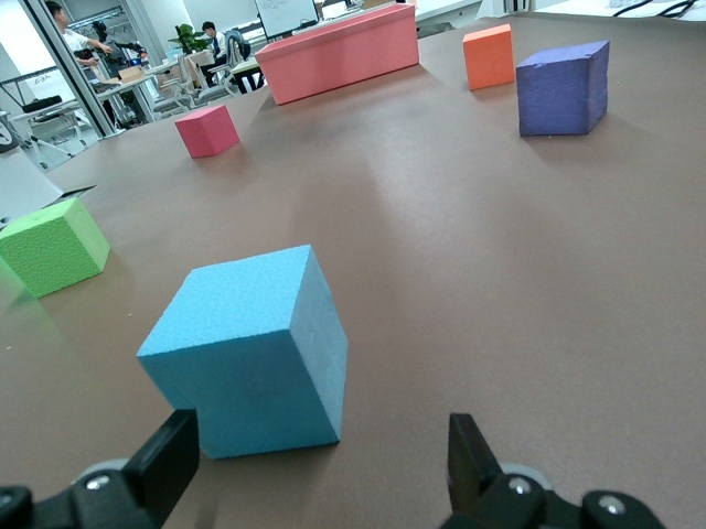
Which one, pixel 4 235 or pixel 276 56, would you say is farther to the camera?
pixel 276 56

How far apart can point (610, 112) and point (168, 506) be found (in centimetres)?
45.0

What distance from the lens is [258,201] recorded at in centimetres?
44.6

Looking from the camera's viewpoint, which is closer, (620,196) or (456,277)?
(456,277)

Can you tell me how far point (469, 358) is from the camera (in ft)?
0.644

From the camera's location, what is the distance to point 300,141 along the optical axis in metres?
0.604

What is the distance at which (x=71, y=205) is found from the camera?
392mm

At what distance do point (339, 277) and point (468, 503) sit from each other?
0.179 meters

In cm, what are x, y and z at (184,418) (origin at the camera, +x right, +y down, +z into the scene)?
(-5.7, 5.0, 14.0)

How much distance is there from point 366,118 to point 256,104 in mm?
486

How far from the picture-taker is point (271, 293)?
0.538ft

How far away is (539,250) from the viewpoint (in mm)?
249

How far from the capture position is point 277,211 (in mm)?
412

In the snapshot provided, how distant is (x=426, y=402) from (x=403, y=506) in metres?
0.045

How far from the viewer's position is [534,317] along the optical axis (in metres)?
0.207

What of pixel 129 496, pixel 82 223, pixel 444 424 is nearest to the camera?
pixel 129 496

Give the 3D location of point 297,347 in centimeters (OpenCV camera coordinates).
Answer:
(-2.0, 2.8, 14.8)

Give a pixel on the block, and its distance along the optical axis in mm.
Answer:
(247, 354), 149 mm
